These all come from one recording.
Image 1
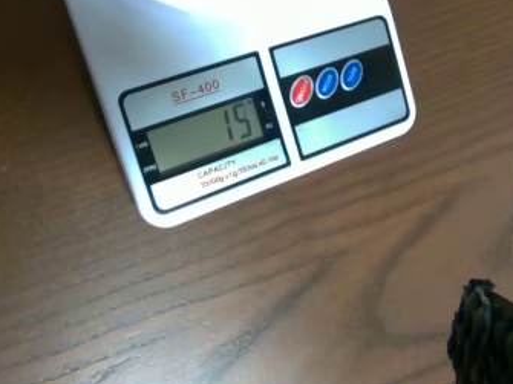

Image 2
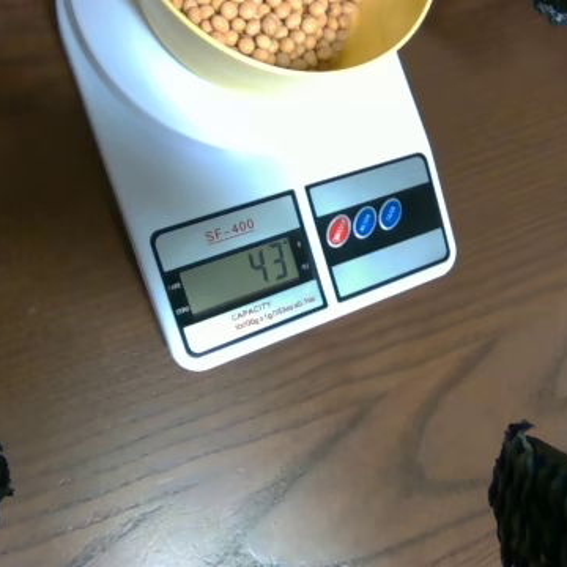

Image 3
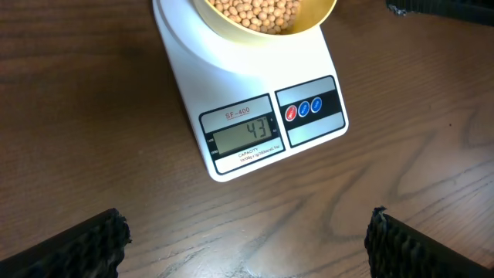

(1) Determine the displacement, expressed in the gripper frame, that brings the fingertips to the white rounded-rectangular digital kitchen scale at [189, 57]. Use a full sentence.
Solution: I'd say 0.049 m to the left, 0.041 m up and 0.147 m forward.
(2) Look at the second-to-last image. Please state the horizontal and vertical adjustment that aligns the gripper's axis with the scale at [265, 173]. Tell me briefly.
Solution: Jog 0.006 m to the right and 0.017 m up.
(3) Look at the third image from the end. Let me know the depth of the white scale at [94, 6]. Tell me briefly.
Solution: The depth is 0.208 m.
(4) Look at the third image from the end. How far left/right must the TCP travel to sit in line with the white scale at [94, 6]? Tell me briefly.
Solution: Something like 0.052 m to the left.
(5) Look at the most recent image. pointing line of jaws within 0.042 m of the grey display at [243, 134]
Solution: yes
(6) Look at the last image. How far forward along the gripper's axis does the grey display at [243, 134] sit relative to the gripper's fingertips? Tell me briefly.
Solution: About 0.129 m along the axis.
